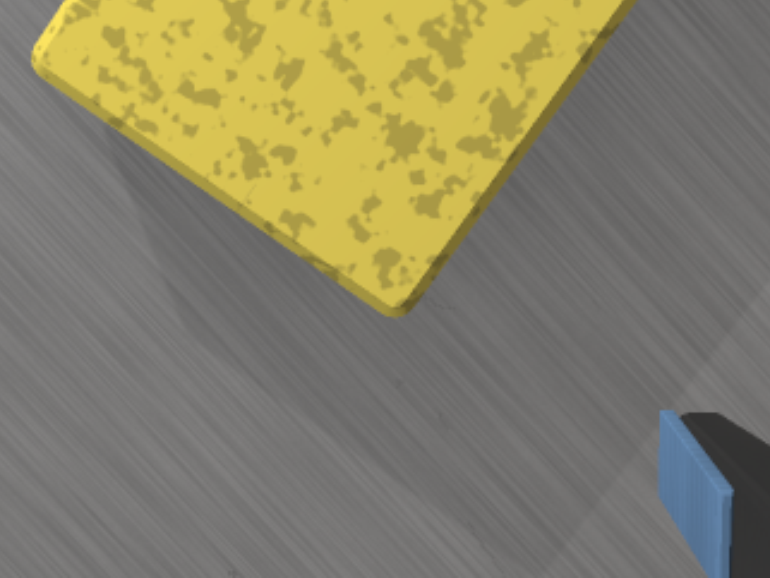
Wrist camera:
the surface at <80, 188> offset from gripper (L/R):
3 cm left
the surface at <32, 485> alignment move from the gripper axis:
4 cm left; 3 cm down
tool-frame up/down offset to the surface at <80, 188>:
2 cm up
measured depth of the surface at <32, 485>:
23 cm
the surface at <80, 188> forward separation from the jaw tips along the approach axis:
7 cm
